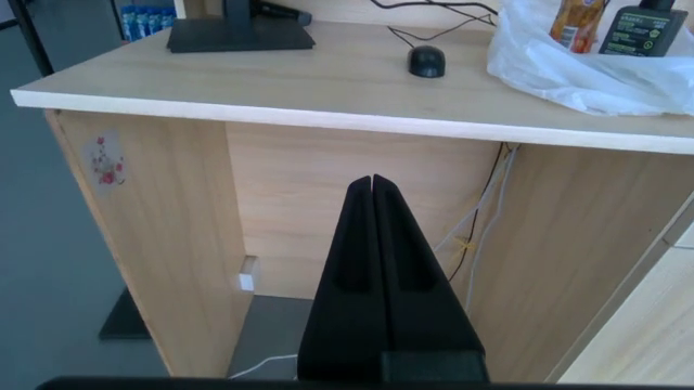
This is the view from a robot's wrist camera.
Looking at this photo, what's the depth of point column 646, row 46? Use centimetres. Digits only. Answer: 42.0
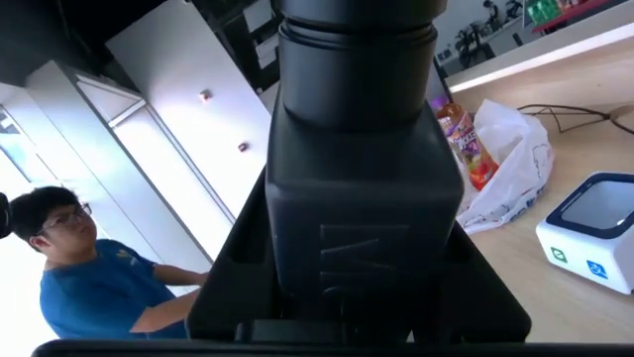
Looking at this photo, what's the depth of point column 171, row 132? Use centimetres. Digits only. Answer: 334.1
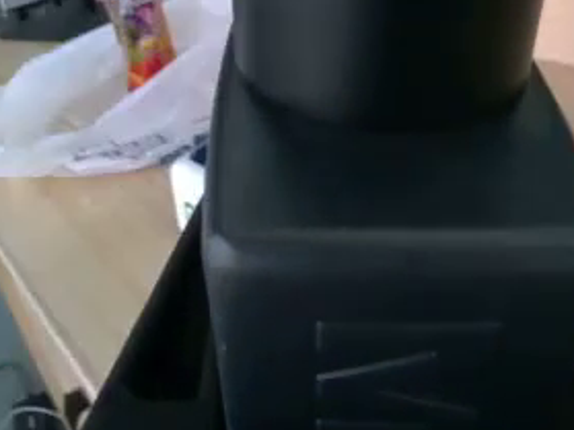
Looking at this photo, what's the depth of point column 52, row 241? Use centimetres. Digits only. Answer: 53.1
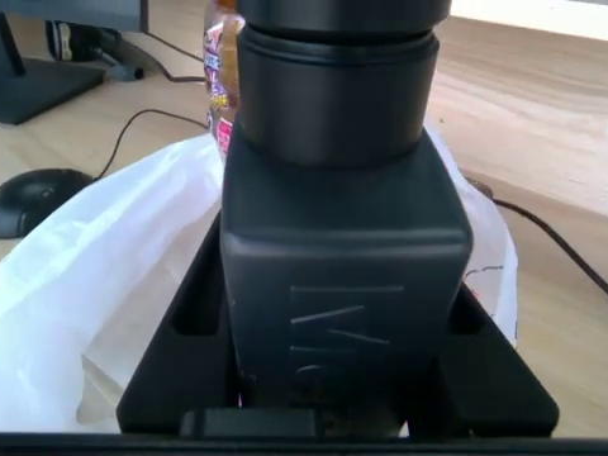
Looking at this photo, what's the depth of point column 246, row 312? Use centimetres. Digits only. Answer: 6.3
